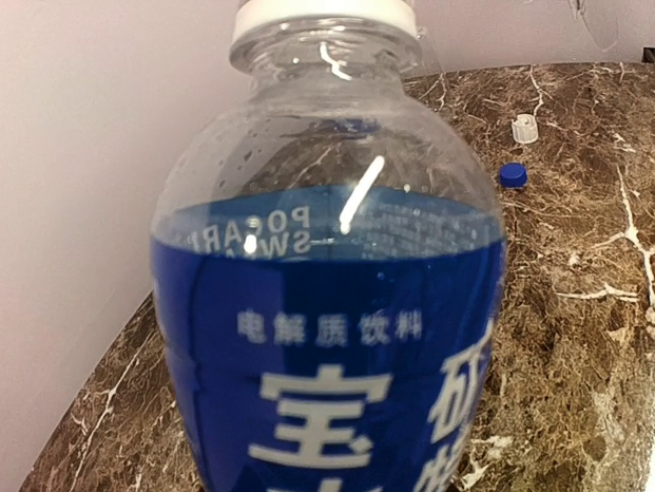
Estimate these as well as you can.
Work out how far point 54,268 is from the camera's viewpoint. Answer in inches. 16.5 in.
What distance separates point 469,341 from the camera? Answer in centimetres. 5.6 cm.
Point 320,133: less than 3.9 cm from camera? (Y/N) N.
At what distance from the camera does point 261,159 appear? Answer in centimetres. 5.9 cm.
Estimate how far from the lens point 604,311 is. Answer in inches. 8.5 in.
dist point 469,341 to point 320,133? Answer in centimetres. 4.4 cm.
